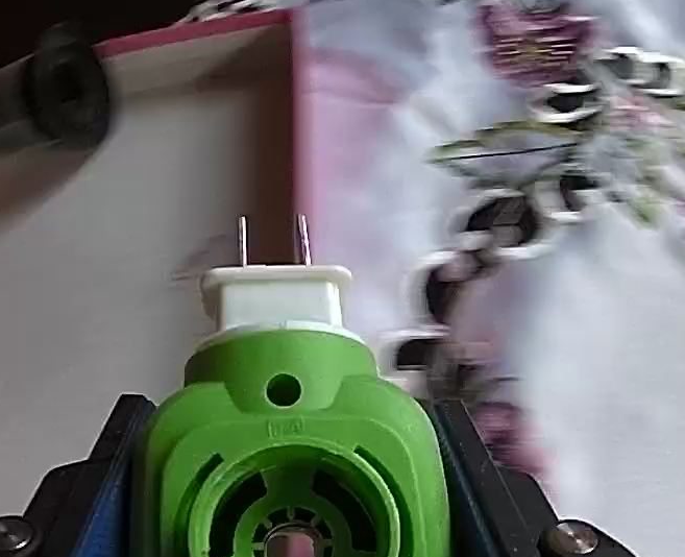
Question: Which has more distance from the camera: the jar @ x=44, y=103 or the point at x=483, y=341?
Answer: Farther: the jar @ x=44, y=103

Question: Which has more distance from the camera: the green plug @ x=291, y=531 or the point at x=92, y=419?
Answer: Farther: the point at x=92, y=419

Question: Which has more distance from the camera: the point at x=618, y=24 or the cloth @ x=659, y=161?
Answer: Farther: the point at x=618, y=24

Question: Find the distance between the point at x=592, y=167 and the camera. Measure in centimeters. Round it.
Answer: About 23 centimeters from the camera.

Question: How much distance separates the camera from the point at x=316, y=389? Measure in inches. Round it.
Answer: Looks like 4 inches.

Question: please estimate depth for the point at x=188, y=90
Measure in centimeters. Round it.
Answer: It's about 28 centimeters away.

